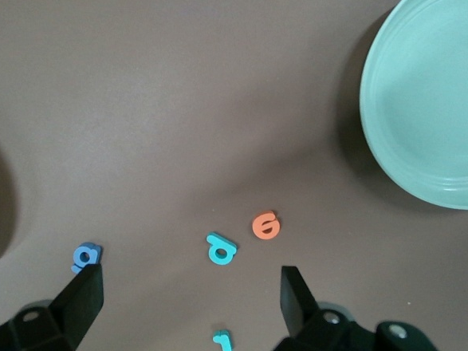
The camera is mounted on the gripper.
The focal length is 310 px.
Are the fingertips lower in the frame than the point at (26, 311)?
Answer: no
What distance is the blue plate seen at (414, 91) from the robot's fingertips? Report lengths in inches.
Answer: about 9.4 inches
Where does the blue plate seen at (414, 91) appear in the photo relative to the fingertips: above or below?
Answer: above
